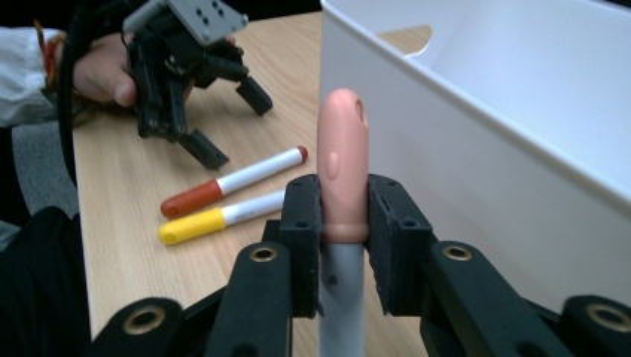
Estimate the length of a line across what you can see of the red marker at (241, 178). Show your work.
Physical span ≈ 13.2 cm
Endpoints: (163, 212), (307, 151)
Span in the image = √((307 − 163)² + (212 − 151)²) = 156 px
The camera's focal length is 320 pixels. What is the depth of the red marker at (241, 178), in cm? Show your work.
Depth = focal length × physical span / span in the image = 320 × 13.2 / 156 = 27.1 cm
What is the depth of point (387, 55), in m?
0.150
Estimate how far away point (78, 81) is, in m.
0.294
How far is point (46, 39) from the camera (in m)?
0.295
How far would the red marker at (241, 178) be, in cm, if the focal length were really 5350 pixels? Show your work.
Depth = focal length × physical span / span in the image = 5350 × 13.2 / 156 = 452.7 cm
